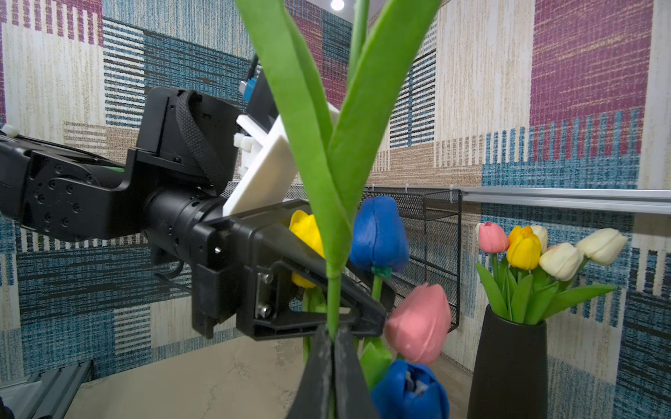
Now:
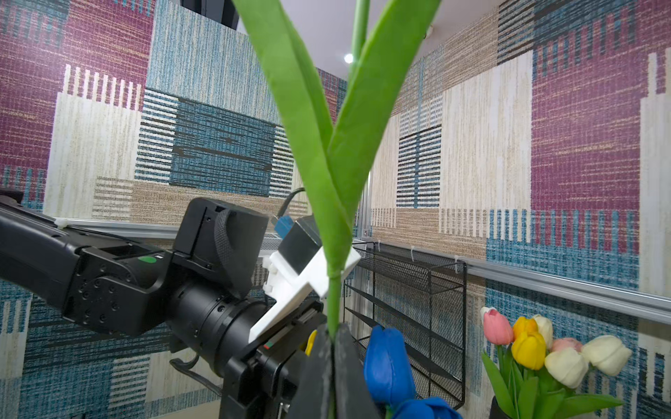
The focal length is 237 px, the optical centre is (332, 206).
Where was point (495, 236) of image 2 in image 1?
[491, 160]
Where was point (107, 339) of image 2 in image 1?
[103, 290]
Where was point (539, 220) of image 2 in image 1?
[537, 136]
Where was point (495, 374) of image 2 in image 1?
[490, 282]
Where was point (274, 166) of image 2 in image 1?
hidden
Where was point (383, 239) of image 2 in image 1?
[377, 183]
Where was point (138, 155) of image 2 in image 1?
[107, 97]
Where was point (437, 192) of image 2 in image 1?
[432, 124]
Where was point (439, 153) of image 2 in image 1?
[434, 82]
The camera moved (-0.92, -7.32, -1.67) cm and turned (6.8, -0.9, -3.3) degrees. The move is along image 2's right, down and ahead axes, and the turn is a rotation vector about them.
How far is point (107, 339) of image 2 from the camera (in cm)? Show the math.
Same point in image 1: (103, 290)
Lens distortion: small, but non-square pixels can throw off triangulation
Depth by eye ≈ 54.2 cm
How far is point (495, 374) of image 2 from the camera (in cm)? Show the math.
Same point in image 1: (490, 282)
Lens distortion: small, but non-square pixels can throw off triangulation
Depth by eye ≈ 34.2 cm
